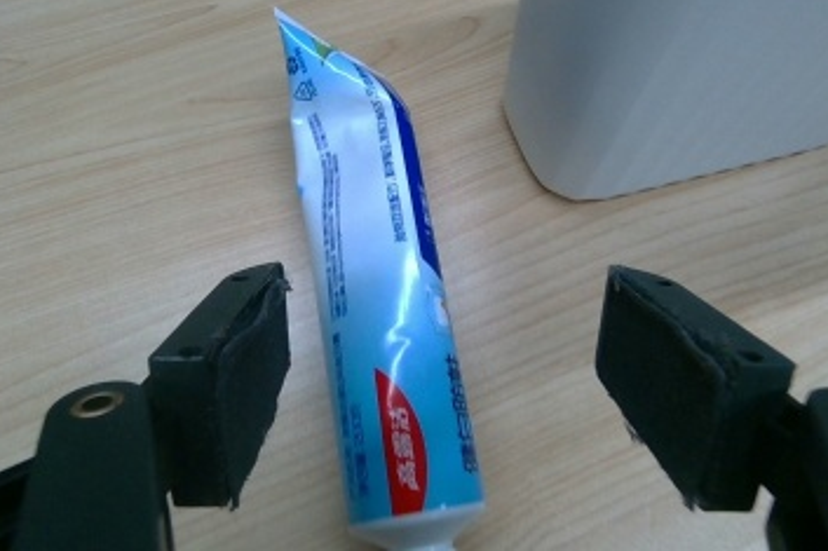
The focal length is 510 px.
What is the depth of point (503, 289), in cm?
18.5
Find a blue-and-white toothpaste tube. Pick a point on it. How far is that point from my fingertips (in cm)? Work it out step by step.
Where the fingertips would meet: pixel (443, 299), depth: about 11.2 cm
Blue-and-white toothpaste tube: pixel (395, 378), depth: about 13.6 cm
Ahead = object depth - fingertip depth = 13.6 - 11.2 = 2.4 cm
Right of the fingertips: about -1.0 cm
Down from the fingertips: about 2.3 cm
Distance = sqrt(ahead^2 + right^2 + down^2) = sqrt(2.4^2 + (-1.0)^2 + 2.3^2) = 3.5 cm
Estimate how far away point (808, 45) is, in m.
0.140
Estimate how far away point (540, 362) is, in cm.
17.4
